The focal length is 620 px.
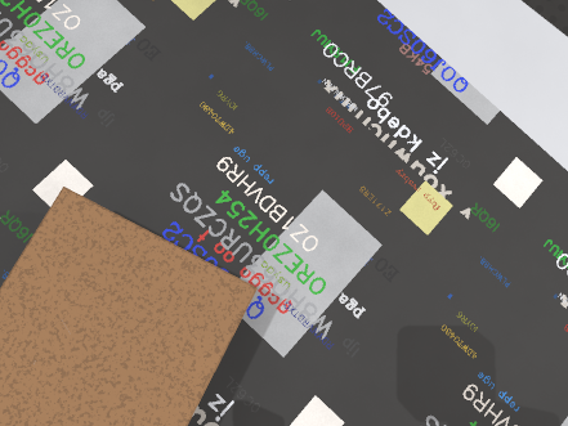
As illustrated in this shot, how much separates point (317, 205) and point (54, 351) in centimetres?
14.4

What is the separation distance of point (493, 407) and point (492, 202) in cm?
10.3

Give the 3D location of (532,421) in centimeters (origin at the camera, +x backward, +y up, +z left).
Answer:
(-30.8, -10.2, -12.2)

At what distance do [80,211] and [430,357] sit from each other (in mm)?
180

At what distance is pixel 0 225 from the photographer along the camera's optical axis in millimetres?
289

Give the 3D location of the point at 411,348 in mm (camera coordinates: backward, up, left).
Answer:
(-307, -66, -62)

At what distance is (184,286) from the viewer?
9.49 inches

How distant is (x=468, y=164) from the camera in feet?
1.09

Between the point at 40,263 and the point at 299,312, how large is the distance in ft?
0.41

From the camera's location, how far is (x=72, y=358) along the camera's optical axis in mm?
230

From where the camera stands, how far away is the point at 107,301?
9.27 inches

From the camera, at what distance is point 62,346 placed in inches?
9.05

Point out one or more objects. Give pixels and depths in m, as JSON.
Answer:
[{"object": "box", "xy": [93, 342], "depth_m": 0.232}]

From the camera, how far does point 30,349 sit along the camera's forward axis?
0.23 meters

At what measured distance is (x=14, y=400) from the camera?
0.22 meters
